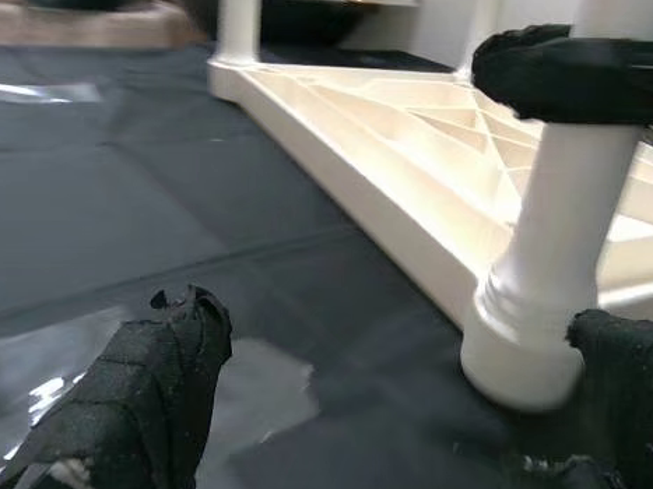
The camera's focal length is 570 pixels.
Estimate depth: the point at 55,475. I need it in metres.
Around 0.06 m.
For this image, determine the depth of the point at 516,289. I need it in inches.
Around 7 in.
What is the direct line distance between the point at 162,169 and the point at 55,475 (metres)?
Around 0.32 m.
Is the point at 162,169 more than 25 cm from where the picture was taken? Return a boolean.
True
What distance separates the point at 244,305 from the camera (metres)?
Around 0.24 m.
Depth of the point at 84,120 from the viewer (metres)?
Around 0.41 m.
